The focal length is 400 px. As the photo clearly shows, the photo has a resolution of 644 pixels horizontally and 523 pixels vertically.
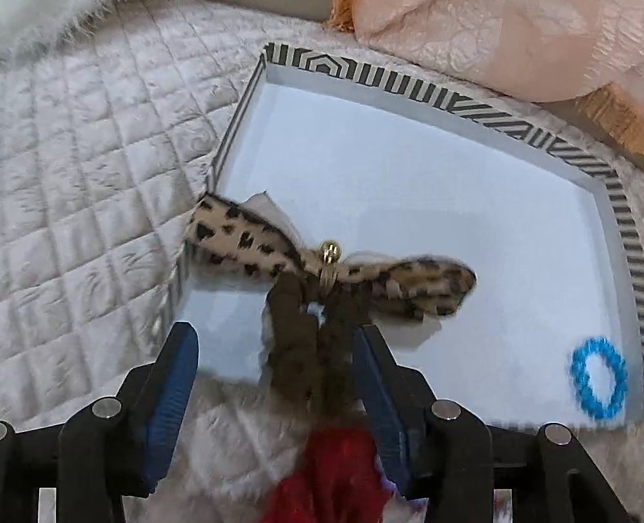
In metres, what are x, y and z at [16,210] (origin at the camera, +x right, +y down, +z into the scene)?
(-0.190, -0.030, 0.193)

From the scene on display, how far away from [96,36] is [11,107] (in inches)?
4.33

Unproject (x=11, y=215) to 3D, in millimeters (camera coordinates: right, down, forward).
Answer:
(-193, -27, 191)

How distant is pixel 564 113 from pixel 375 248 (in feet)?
1.03

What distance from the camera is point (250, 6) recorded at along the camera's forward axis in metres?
0.37

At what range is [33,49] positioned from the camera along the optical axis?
0.24m

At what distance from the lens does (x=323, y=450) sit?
159 millimetres

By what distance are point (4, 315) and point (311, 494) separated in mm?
184

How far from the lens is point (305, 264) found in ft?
0.63

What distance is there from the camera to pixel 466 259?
0.800 ft

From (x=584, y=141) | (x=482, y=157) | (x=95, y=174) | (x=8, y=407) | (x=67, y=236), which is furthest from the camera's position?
(x=584, y=141)

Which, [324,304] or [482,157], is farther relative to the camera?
[482,157]

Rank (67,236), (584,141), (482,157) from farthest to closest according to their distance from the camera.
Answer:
(584,141)
(482,157)
(67,236)

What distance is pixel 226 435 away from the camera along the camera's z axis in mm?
170

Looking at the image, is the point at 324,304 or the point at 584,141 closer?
the point at 324,304

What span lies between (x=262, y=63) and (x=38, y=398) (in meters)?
0.25

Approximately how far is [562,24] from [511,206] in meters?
0.20

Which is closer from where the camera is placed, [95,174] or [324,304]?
[324,304]

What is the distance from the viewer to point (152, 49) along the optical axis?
28.4 cm

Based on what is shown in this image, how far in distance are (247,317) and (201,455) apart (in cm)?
7.4

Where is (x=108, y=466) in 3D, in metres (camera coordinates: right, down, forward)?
(-0.039, 0.040, 0.060)

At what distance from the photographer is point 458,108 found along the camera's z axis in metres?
0.28

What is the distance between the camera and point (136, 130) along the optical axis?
24.2 centimetres
